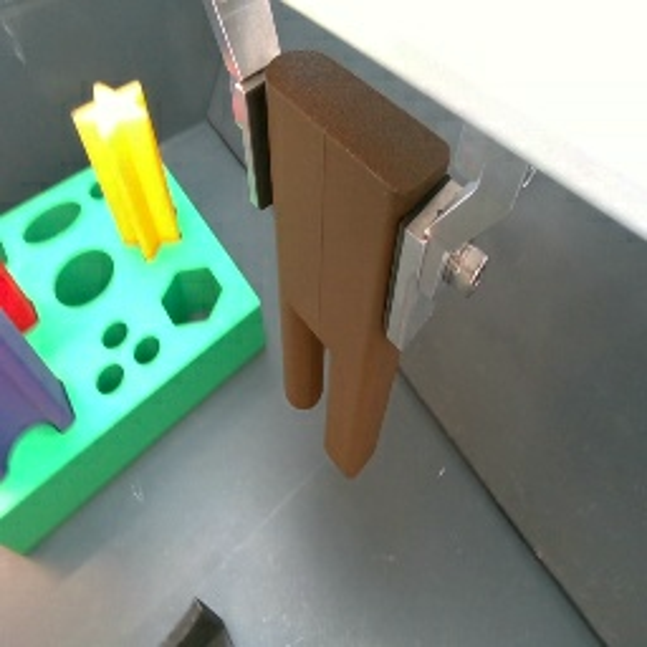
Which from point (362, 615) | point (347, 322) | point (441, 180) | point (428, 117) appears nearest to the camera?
point (441, 180)

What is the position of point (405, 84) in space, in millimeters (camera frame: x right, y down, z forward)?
(83, -165, 361)

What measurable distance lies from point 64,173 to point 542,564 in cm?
57.5

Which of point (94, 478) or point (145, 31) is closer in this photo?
point (94, 478)

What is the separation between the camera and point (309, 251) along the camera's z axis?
150 millimetres

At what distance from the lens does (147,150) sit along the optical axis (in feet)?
1.021

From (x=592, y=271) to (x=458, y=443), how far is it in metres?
0.139

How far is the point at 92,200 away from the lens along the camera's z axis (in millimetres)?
399

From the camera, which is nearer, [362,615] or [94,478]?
[362,615]

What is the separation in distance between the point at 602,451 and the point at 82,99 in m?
0.566

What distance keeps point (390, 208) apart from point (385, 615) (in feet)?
0.838

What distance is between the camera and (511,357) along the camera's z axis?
308mm

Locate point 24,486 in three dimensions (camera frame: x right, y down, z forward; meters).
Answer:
(-0.203, 0.085, 0.272)

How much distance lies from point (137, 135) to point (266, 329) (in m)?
0.171

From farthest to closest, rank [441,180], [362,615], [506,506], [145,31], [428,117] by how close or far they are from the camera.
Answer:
[145,31] > [428,117] > [506,506] > [362,615] > [441,180]

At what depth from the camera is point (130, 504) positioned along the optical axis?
316 millimetres

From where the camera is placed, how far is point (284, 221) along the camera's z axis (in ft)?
0.505

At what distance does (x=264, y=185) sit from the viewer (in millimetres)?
159

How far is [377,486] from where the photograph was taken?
325mm

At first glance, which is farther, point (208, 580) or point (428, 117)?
point (428, 117)

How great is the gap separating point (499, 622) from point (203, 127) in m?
0.529

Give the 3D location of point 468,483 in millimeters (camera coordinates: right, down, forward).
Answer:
(127, 100, 327)

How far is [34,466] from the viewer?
278mm
